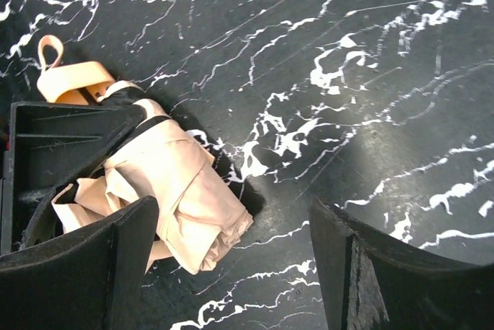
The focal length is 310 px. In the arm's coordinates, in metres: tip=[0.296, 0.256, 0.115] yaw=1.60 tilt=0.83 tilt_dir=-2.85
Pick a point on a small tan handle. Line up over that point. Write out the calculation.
Small tan handle: at (50, 41)
Spot straight below the gripper: (270, 178)
Offset right in the picture ≈ -0.199 m
Offset up in the picture ≈ 0.119 m
Picture right, in the arm's axes = (cos(yaw), sin(yaw)) = (cos(1.60), sin(1.60)) = (-0.029, 1.000)
Picture up, in the arm's axes = (-sin(yaw), cos(yaw)) = (-1.000, -0.029)
Move = offset right × picture right + offset up × picture up = -0.199 × (-0.029, 1.000) + 0.119 × (-1.000, -0.029) = (-0.113, -0.202) m
Goal = tip + move = (0.296, 0.256) + (-0.113, -0.202) = (0.183, 0.054) m
Distance to move = √((-0.113)² + (-0.202)²) = 0.231 m
Already lined up (within 0.02 m)? 0.231 ≥ 0.02, so no
